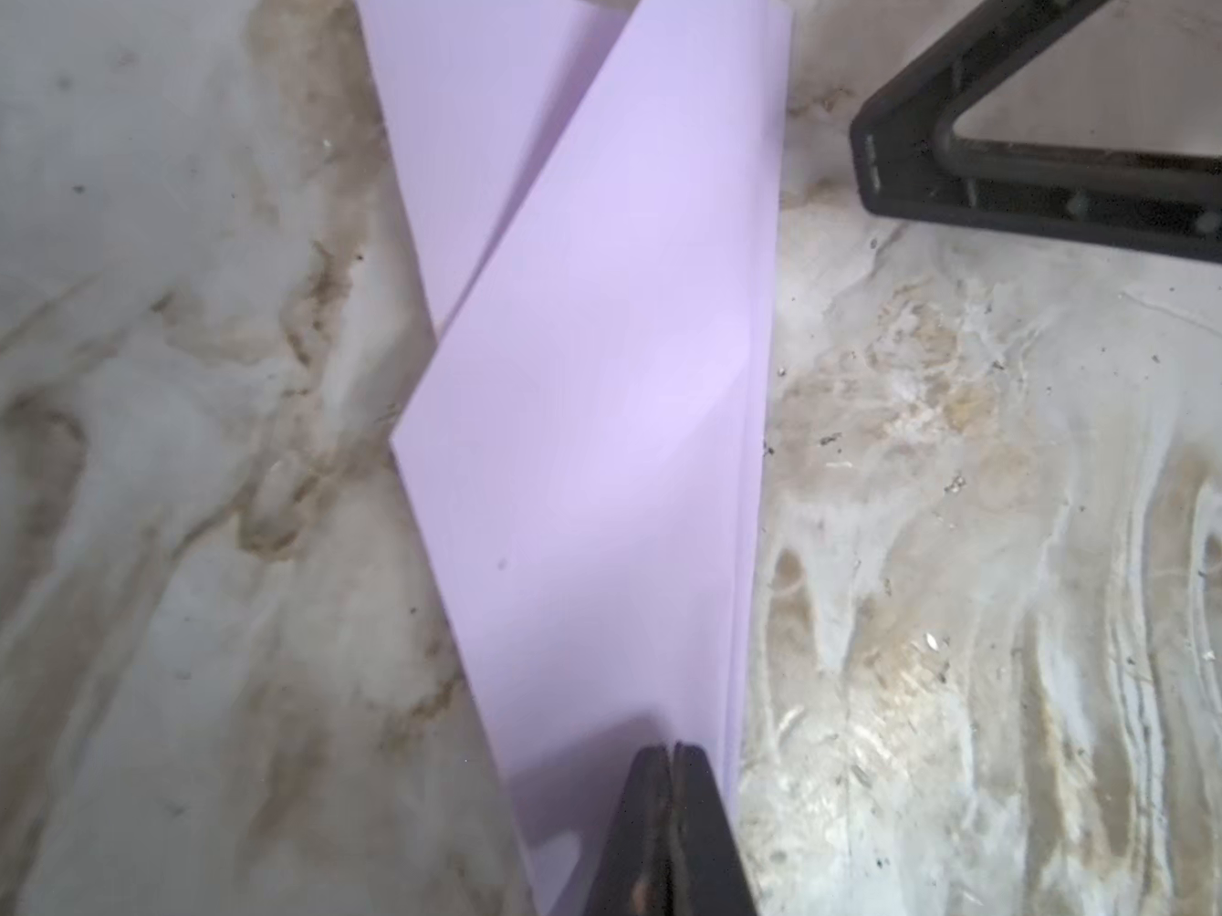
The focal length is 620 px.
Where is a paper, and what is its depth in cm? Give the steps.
Pixel: (587, 130)
Opposite edges: (398, 424), (765, 396)
Apparent size = sqrt((765 - 398)^2 + (424 - 396)^2) = 368 px
True size: about 6.2 cm
Depth = focal length * true size / apparent size = 620 * 6.2 / 368 = 10.4 cm
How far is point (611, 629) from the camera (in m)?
0.099
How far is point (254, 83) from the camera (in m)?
0.103
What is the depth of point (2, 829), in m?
0.081
